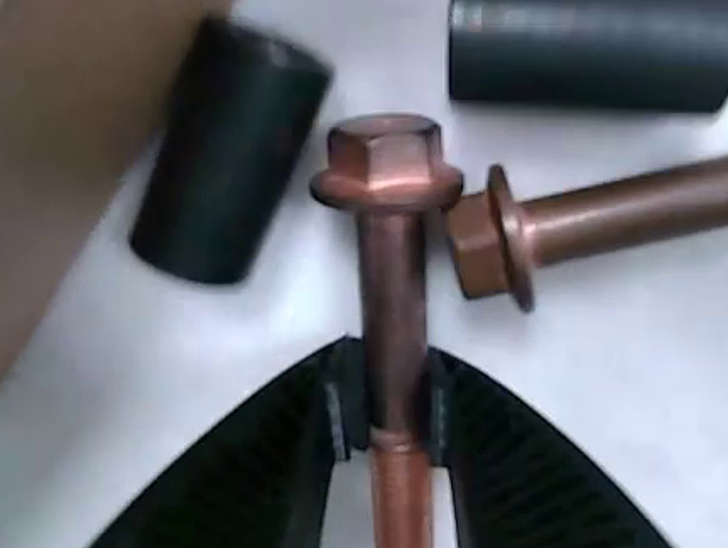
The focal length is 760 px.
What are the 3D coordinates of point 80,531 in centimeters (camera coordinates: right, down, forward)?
(-4.9, 4.5, 13.9)

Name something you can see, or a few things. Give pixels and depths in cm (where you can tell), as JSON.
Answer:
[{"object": "cardboard box", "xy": [5, 110]}, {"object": "copper bolt", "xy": [389, 264], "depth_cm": 11.2}]

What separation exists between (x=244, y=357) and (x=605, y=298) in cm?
6.0

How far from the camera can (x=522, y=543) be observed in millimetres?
88

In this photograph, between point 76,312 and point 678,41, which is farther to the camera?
point 76,312

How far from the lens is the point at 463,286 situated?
0.369 ft

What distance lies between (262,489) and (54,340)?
51mm

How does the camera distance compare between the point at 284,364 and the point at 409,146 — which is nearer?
the point at 409,146

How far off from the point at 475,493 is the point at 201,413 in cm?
5.4

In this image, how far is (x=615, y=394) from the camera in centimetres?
12.4

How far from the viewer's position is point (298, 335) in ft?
0.419

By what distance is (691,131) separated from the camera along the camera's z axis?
0.358ft

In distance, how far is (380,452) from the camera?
0.124 m

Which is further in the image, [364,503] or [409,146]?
[364,503]

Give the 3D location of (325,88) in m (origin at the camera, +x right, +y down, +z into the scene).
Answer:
(-0.005, -0.026, 0.108)

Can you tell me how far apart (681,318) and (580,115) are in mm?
36

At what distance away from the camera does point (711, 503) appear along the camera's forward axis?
4.98 inches

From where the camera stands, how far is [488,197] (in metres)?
0.110
